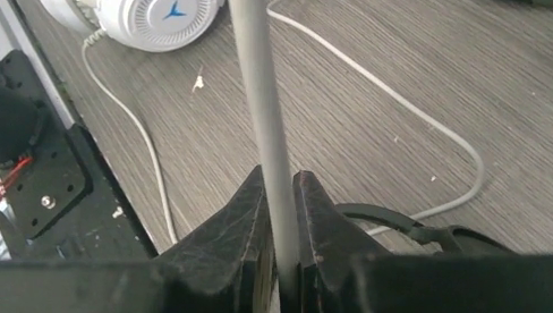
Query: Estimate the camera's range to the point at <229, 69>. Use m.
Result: ~0.382 metres
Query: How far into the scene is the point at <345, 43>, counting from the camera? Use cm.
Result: ~34.8 centimetres
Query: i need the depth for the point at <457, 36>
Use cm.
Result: ~31.5 centimetres
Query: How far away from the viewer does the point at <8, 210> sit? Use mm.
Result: ~422 millimetres
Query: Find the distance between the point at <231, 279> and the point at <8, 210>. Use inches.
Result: ~16.4 inches
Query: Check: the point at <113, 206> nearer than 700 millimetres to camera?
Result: yep
